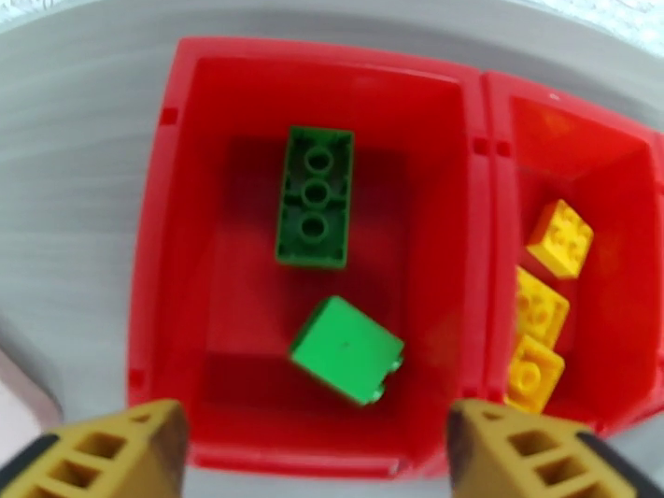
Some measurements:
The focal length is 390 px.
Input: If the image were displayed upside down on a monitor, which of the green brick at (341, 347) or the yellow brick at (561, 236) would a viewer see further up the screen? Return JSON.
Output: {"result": "the green brick"}
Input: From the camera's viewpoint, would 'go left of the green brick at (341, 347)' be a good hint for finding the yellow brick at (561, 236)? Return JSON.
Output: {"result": "no"}
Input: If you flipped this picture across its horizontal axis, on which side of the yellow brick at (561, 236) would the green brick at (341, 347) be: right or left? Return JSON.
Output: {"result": "left"}
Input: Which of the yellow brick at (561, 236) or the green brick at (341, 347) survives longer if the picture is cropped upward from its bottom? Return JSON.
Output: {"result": "the yellow brick"}
